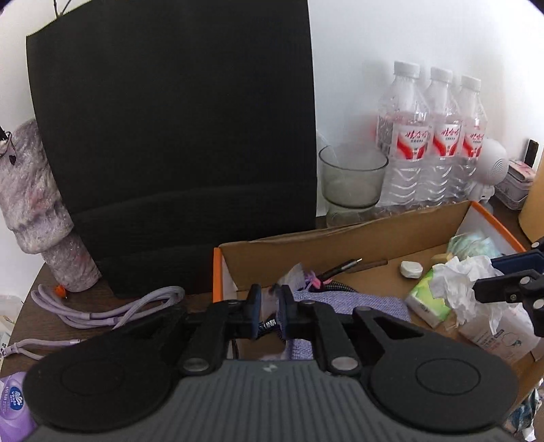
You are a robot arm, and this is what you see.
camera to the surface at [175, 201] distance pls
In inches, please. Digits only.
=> 8.5
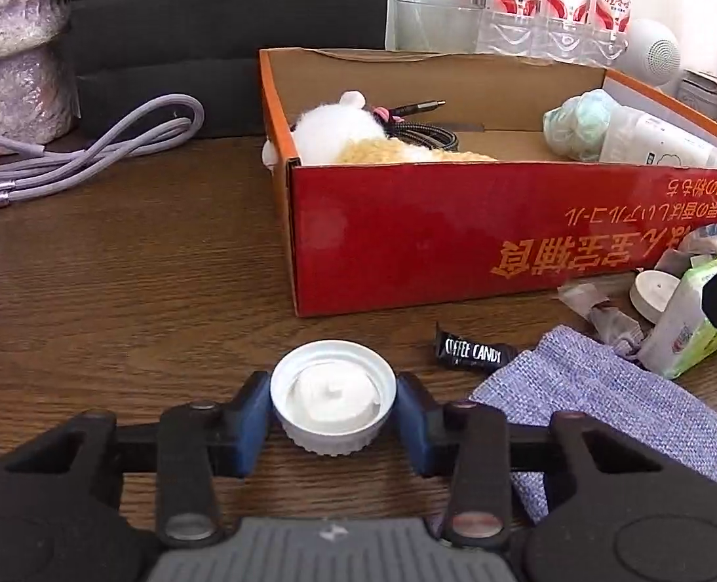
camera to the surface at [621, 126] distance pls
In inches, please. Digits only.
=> 11.0
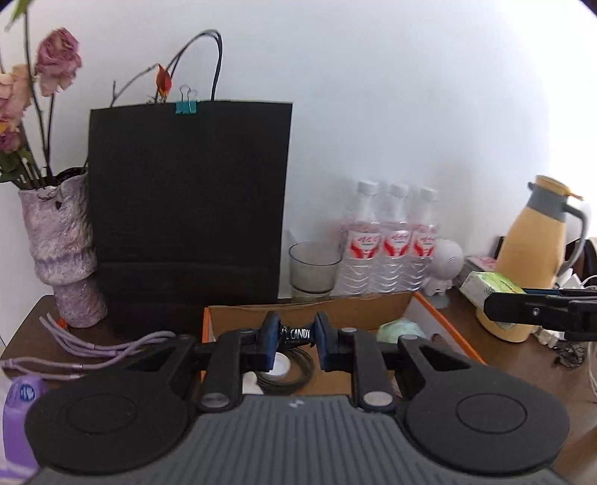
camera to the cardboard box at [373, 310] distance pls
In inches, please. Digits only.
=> 16.4
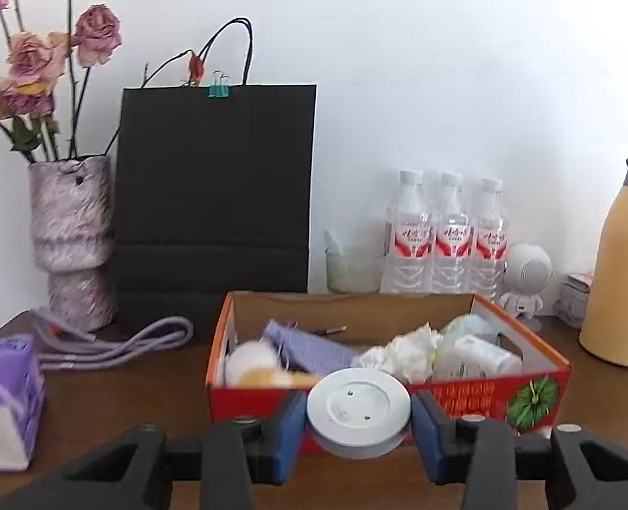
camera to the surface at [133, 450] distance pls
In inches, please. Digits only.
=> 3.4
